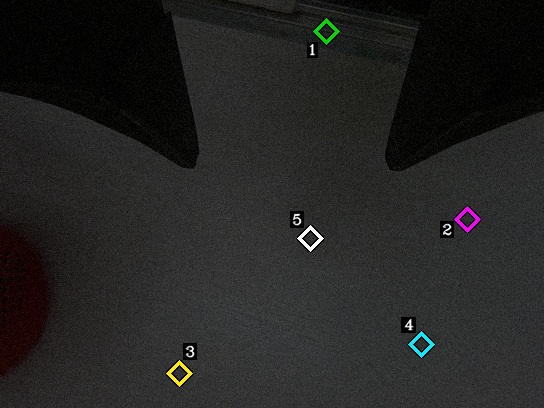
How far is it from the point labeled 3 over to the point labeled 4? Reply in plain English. The segment joining the point labeled 3 and the point labeled 4 has a length of 239 mm.
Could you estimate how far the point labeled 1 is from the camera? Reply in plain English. The point labeled 1 appears at a camera distance of 371 mm.
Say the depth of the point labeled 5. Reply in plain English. From the lens, the point labeled 5 is about 349 mm away.
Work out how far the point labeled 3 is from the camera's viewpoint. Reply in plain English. The estimated depth of the point labeled 3 from the camera is 350 mm.
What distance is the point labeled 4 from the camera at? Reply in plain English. Measured from the camera, the point labeled 4 is 325 mm away.
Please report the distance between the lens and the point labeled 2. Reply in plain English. Along the camera's viewing axis, the point labeled 2 is 331 mm out.
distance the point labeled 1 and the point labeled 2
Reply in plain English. As the crow flies, the point labeled 1 to the point labeled 2 is 245 mm.
